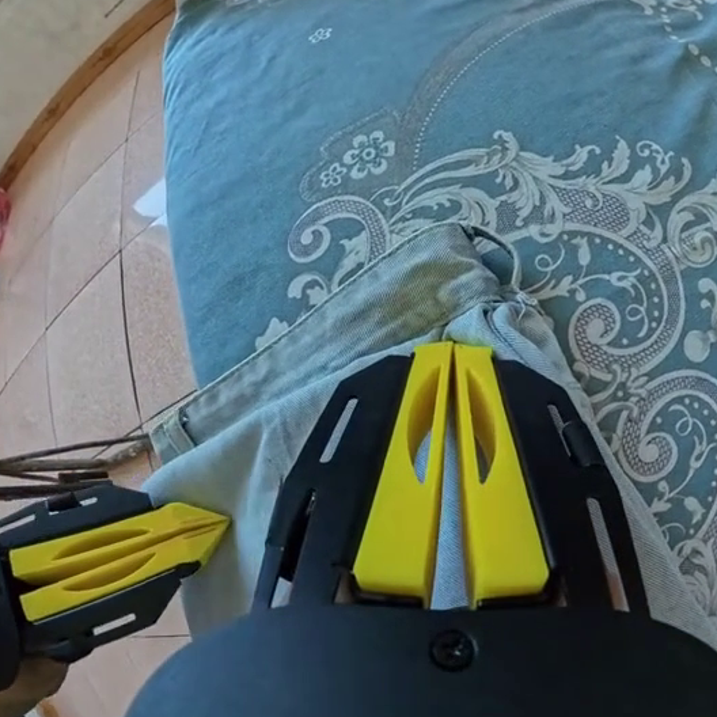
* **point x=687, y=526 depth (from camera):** 20 cm
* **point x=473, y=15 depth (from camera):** 32 cm
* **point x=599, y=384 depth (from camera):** 24 cm
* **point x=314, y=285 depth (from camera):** 34 cm
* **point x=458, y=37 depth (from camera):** 33 cm
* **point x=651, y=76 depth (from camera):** 24 cm
